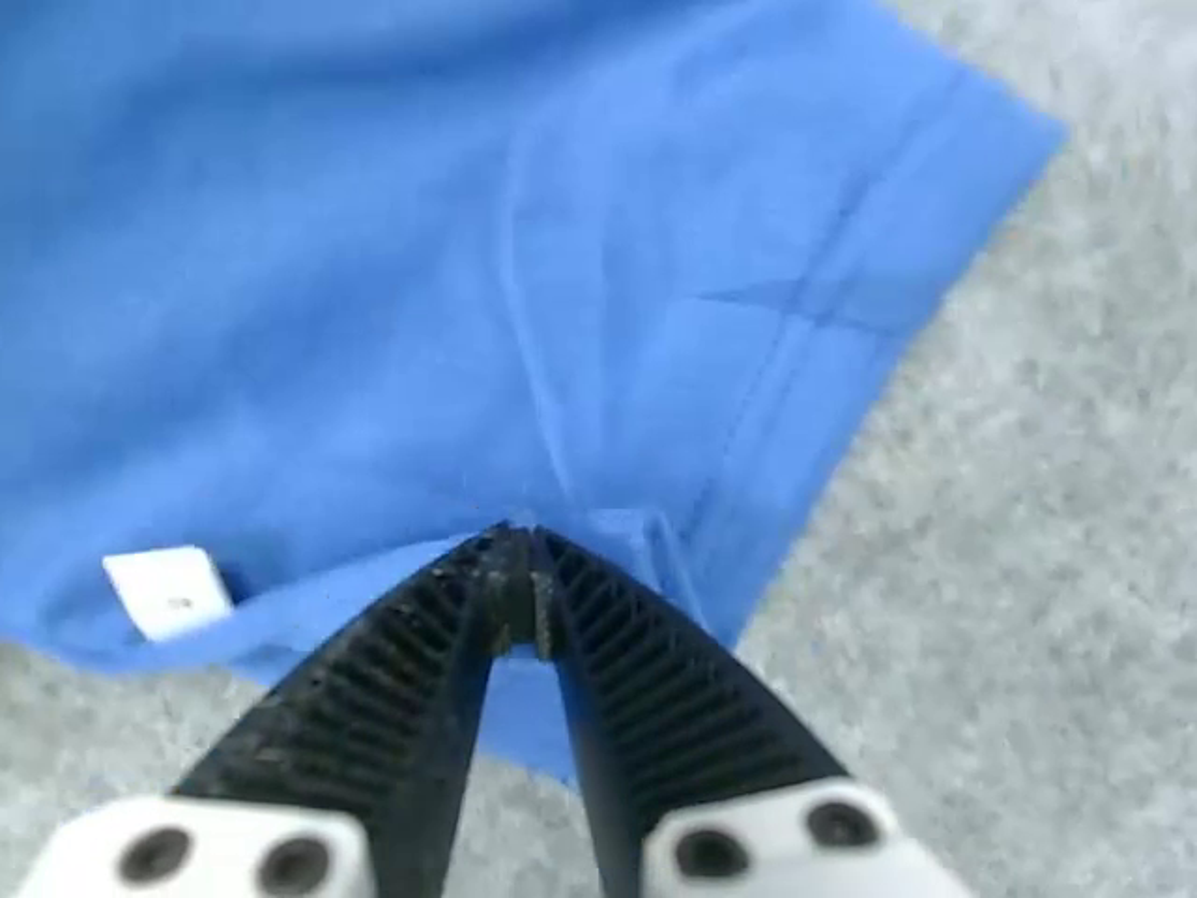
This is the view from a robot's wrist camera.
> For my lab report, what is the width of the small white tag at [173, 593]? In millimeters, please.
19 millimeters
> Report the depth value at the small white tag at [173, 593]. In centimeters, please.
15.7 centimeters
